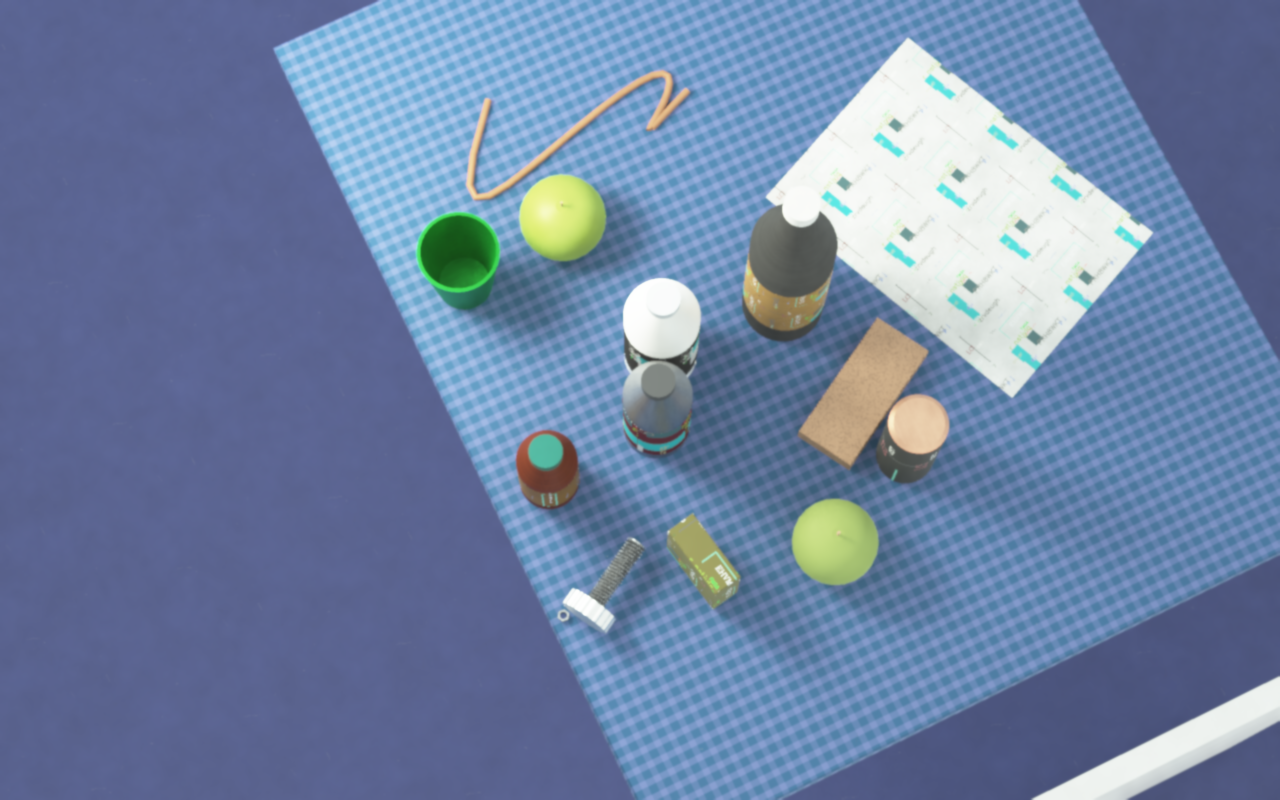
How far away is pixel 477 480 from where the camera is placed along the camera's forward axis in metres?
3.481

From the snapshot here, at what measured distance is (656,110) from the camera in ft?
8.579

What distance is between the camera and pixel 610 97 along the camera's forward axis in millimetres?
2619

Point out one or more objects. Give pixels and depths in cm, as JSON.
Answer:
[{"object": "box", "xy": [702, 561], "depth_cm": 243.6}]

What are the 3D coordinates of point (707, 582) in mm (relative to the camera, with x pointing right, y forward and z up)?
(59, 2431, -160)

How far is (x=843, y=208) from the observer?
259.8 centimetres

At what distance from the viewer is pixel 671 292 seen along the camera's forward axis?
2.383 m

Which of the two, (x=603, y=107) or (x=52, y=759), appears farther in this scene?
(x=52, y=759)

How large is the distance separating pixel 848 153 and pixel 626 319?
1.046 ft

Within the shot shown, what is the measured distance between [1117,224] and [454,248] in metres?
0.621

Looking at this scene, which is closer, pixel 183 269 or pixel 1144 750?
pixel 1144 750

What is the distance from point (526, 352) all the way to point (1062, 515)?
515 mm

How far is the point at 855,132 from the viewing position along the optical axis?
2616 mm

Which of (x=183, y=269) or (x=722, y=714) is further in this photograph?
(x=183, y=269)

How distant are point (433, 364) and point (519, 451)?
0.159 meters

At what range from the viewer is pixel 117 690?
341.6 centimetres

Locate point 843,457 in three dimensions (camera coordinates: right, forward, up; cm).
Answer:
(18.5, 252.0, -5.2)

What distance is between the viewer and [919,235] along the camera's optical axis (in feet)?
8.505
